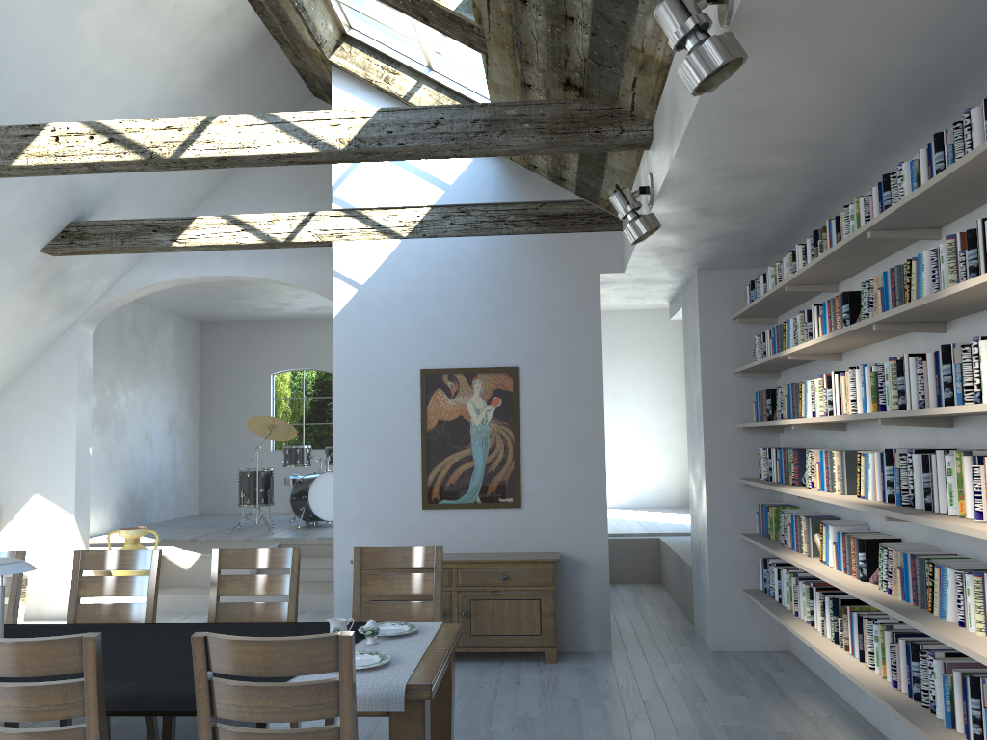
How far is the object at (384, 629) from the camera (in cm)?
359.2
